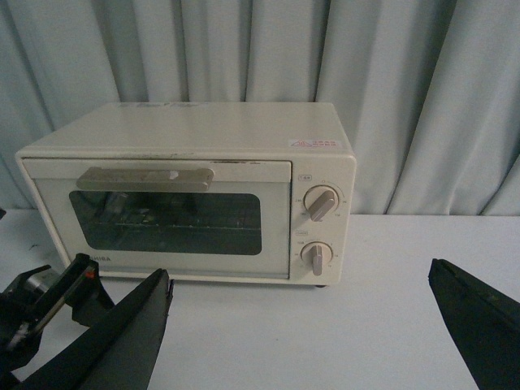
Input: For this image, determine the depth of the grey pleated curtain @ (390, 97).
Output: around 0.478 metres
Input: What is the depth value of the beige bar handle @ (146, 177)?
Output: around 0.316 metres
Input: What is the length of the beige bar handle @ (146, 177) at its widest or tallest, whichever is longer?
Output: around 0.134 metres
